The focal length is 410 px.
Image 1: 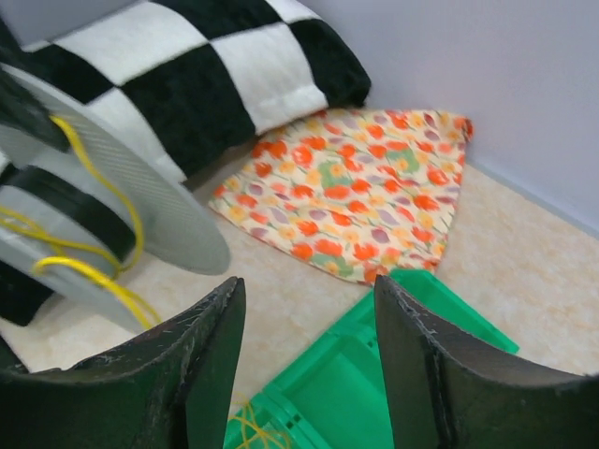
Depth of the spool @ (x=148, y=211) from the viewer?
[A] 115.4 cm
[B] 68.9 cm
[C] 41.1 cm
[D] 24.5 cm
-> [D] 24.5 cm
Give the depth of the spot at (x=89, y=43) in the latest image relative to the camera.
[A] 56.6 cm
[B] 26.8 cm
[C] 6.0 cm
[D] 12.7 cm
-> [A] 56.6 cm
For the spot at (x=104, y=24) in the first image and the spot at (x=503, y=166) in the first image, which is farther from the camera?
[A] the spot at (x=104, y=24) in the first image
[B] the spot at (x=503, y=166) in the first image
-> [B] the spot at (x=503, y=166) in the first image
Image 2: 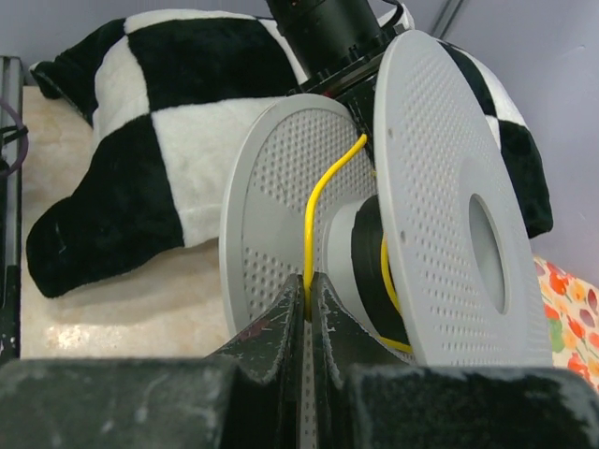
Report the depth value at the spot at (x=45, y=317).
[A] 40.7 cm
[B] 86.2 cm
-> [A] 40.7 cm
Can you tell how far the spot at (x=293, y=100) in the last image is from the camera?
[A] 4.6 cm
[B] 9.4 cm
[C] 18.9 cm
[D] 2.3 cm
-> [C] 18.9 cm
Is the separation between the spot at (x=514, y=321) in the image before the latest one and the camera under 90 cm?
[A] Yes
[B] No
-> [A] Yes
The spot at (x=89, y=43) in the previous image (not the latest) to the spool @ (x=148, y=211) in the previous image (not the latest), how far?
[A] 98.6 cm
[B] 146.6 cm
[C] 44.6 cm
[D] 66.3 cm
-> [C] 44.6 cm
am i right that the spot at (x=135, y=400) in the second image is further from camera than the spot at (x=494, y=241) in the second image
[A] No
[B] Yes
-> [A] No
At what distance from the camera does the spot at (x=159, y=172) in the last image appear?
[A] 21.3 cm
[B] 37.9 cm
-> [B] 37.9 cm
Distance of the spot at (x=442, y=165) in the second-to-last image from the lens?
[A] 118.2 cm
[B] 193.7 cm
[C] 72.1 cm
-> [C] 72.1 cm
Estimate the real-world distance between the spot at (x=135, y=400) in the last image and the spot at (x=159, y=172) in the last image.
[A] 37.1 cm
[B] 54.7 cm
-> [A] 37.1 cm
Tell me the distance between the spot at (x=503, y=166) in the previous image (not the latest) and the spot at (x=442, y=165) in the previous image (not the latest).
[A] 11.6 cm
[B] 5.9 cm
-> [A] 11.6 cm
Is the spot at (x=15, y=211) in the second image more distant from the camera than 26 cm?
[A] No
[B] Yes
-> [B] Yes
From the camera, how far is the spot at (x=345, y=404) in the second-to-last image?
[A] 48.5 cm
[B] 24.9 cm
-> [A] 48.5 cm
